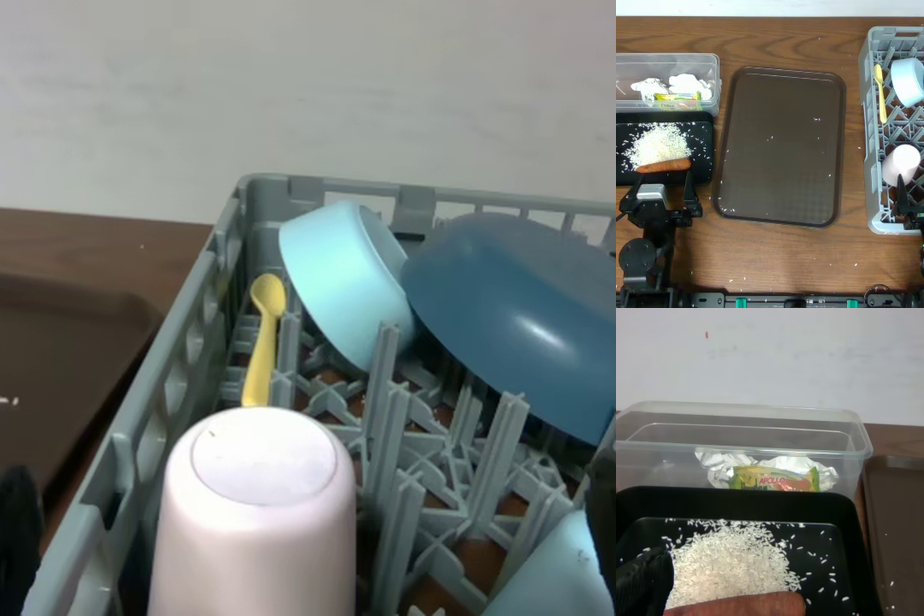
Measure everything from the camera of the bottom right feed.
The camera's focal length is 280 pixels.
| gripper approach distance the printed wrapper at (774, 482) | 23.4 centimeters |
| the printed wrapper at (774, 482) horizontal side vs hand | left |
